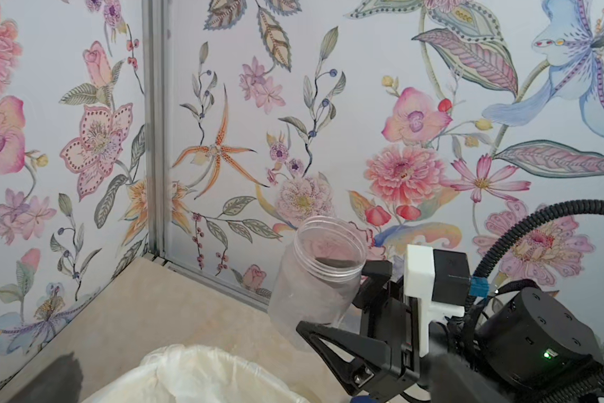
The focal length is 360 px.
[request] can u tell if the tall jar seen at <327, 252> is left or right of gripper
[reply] Right.
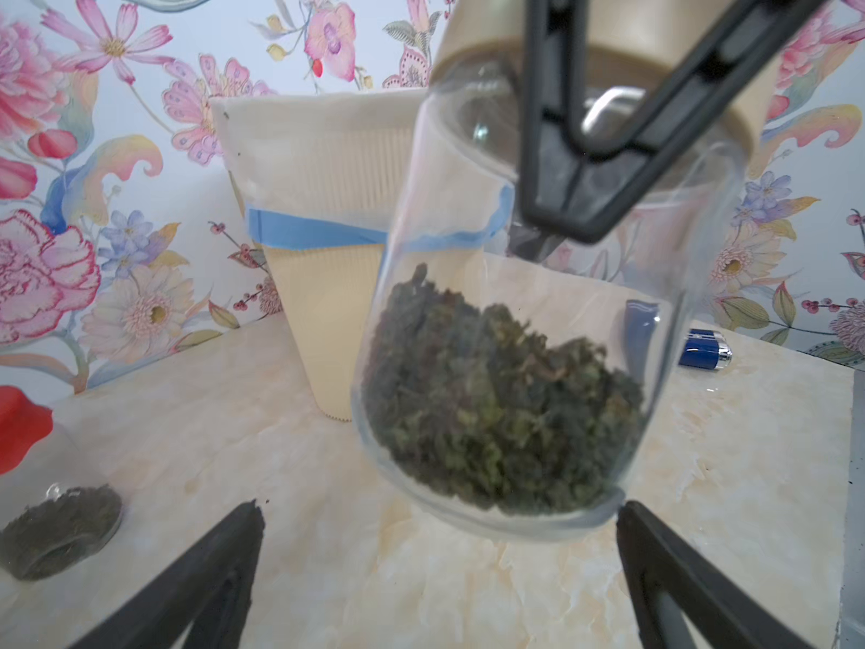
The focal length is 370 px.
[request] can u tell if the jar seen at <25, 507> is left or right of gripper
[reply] Left.
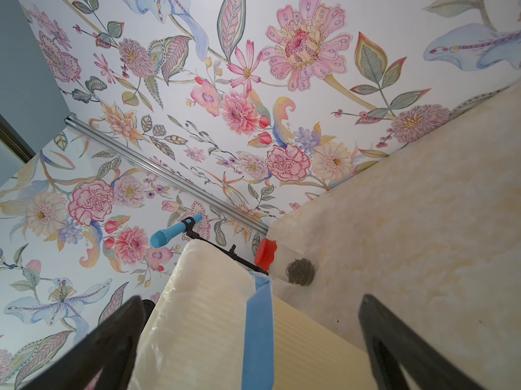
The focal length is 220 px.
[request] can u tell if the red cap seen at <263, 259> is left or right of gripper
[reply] Right.
